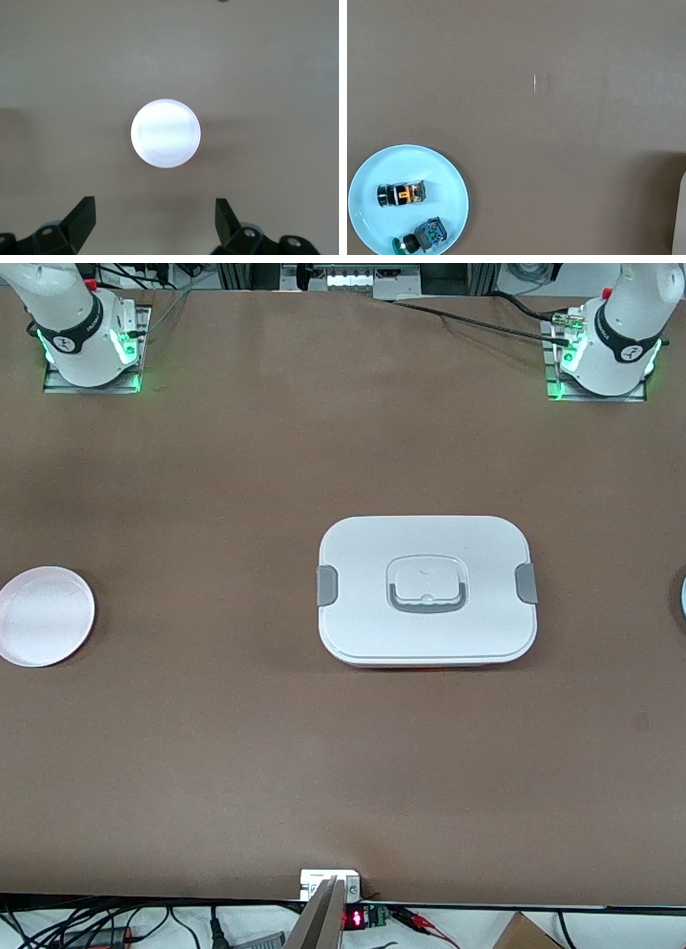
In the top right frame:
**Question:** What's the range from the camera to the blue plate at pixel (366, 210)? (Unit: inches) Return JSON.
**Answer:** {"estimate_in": 23.0}

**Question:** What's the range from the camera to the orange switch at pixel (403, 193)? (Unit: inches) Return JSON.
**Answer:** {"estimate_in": 21.9}

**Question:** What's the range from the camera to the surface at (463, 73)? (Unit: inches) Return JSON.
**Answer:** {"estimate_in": 23.3}

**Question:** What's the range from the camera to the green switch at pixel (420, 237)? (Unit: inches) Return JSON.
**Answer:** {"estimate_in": 22.6}

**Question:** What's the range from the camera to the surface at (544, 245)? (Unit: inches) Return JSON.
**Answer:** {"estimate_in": 24.1}

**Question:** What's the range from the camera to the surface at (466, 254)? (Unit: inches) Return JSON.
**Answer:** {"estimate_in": 23.7}

